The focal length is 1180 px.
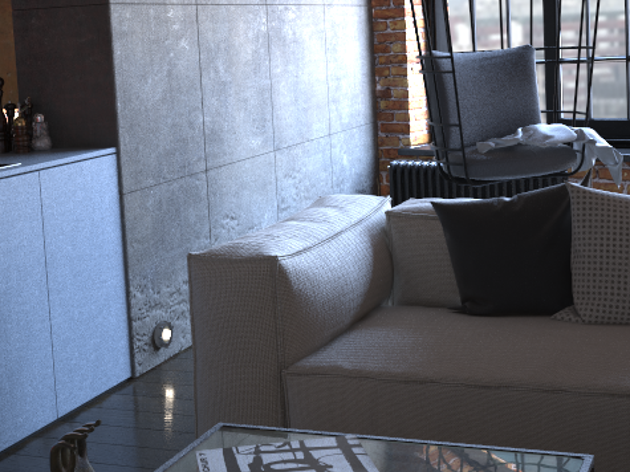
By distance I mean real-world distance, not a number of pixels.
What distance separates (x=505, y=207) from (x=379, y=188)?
3570 mm

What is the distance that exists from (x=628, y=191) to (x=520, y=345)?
3.19 m

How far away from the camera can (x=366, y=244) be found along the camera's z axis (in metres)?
3.50

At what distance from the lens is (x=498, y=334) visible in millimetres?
3091

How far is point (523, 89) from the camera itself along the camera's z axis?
16.2ft

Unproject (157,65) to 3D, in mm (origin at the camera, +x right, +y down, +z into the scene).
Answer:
(-589, -636, 4344)

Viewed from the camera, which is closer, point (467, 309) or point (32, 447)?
point (467, 309)

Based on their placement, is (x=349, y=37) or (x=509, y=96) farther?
(x=349, y=37)

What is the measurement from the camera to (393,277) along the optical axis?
3.65 metres

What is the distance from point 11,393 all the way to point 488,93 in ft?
7.74

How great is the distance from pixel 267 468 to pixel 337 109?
13.9ft

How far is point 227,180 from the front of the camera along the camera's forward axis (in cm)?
494

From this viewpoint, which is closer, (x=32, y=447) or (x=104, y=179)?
(x=32, y=447)

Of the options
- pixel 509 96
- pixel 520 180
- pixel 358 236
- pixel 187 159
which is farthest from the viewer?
pixel 520 180

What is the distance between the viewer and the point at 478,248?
10.9 ft

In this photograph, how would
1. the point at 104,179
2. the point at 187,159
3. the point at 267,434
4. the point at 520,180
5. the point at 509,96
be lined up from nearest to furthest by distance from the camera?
the point at 267,434
the point at 104,179
the point at 187,159
the point at 509,96
the point at 520,180

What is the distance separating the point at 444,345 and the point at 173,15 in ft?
6.55

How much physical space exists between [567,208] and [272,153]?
2.31m

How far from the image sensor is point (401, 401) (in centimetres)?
291

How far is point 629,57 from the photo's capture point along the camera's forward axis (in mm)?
6121

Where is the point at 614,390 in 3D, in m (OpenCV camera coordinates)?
(0.68, 0.35, 2.74)

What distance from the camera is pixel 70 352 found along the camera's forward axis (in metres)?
3.86

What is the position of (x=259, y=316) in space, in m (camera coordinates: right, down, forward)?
(-0.14, 0.20, 3.01)
